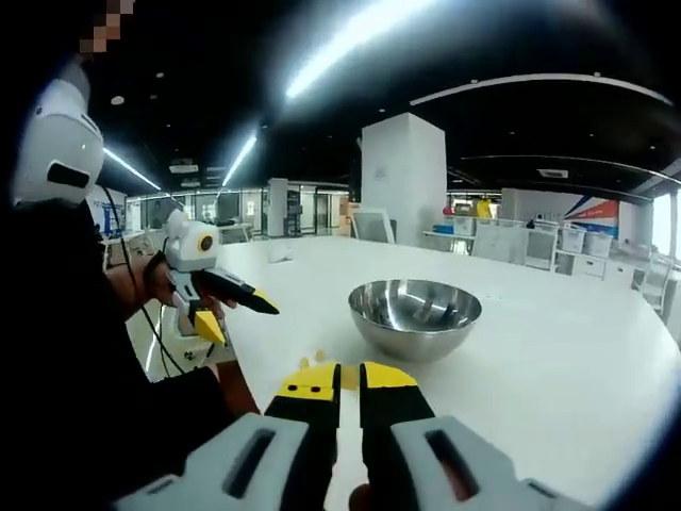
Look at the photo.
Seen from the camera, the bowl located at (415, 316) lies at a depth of one foot.
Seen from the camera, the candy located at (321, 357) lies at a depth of one foot.
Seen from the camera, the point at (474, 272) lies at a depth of three feet.
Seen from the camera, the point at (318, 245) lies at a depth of five feet.
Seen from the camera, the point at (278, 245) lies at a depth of five feet.
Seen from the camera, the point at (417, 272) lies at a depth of three feet.
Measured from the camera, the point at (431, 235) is nine feet away.
